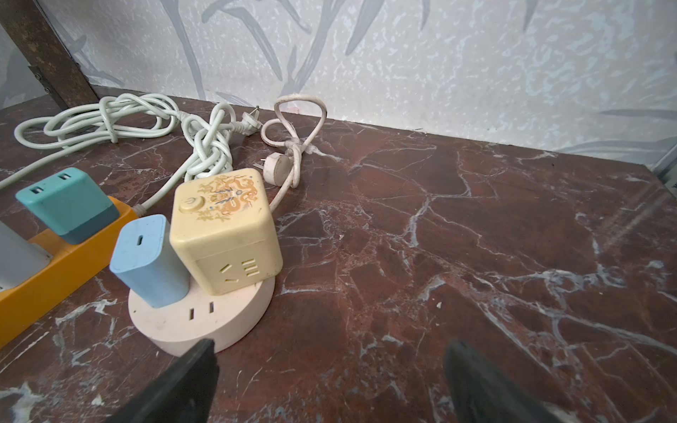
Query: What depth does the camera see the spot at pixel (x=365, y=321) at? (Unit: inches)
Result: Approximately 7.3 in.
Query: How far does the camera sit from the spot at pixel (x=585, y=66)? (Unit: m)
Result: Approximately 0.318 m.
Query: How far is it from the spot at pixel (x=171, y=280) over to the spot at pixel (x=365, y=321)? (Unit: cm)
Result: Approximately 14.0 cm.
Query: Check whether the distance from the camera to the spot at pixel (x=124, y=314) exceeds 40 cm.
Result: No.
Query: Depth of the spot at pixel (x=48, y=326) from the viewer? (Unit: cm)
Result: Approximately 18.0 cm.
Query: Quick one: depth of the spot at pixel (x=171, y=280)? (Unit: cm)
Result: Approximately 15.3 cm.
